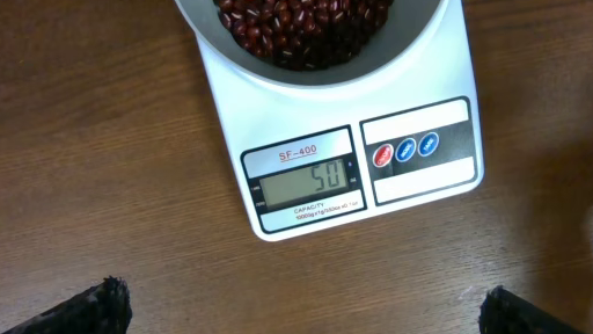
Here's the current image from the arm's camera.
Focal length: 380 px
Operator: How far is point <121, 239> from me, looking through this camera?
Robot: It's 10.0 inches away.
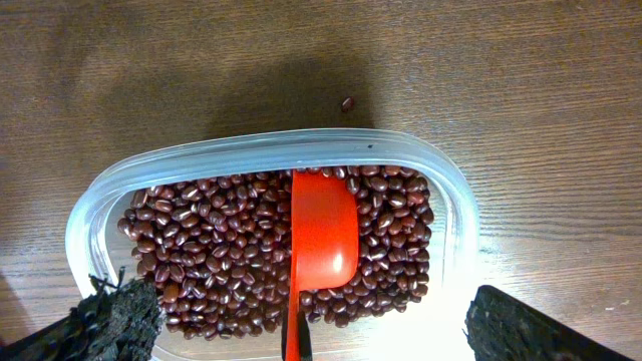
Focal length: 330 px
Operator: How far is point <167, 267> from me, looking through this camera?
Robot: It's 5.9 inches away.
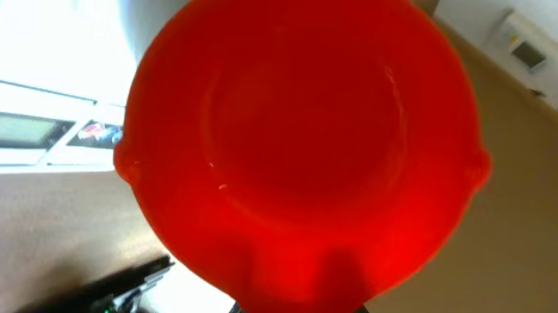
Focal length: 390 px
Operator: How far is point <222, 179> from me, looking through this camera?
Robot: It's 3.5 inches away.
